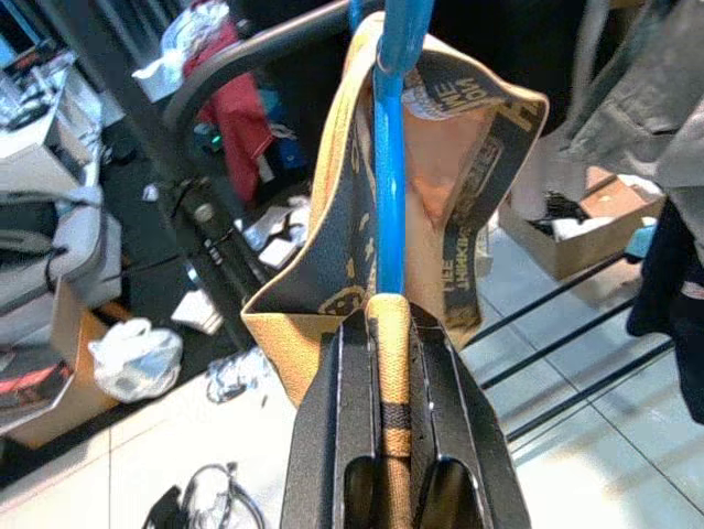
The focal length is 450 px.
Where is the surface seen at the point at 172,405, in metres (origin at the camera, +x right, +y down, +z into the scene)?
(-0.476, 0.372, 1.186)

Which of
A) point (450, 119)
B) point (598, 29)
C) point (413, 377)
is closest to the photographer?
point (413, 377)

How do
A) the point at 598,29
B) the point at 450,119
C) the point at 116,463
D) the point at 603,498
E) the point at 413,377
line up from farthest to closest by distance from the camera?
the point at 116,463, the point at 603,498, the point at 598,29, the point at 450,119, the point at 413,377

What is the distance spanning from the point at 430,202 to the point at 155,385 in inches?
46.81

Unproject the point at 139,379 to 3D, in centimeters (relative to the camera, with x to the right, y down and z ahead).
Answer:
(-55.1, 29.8, 116.1)

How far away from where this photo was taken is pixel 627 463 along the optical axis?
32.56 inches

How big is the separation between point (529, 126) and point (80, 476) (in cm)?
134.2

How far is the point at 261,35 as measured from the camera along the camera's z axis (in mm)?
254

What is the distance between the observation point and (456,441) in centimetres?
6.7

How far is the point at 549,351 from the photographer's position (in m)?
0.97

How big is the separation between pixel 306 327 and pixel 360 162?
0.155 feet

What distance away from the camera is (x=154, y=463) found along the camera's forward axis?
3.574 ft

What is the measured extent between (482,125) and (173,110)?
17.1cm

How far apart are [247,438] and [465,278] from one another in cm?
98.7

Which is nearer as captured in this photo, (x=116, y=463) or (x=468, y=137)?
(x=468, y=137)

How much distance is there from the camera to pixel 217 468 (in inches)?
40.68

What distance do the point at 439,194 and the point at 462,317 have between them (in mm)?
77

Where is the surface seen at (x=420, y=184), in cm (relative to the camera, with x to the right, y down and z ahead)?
(2.8, -3.3, 18.3)

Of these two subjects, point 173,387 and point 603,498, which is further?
point 173,387

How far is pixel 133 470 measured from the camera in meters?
1.09

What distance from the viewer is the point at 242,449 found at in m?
1.05

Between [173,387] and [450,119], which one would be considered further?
[173,387]

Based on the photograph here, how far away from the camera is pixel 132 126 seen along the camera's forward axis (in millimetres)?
231
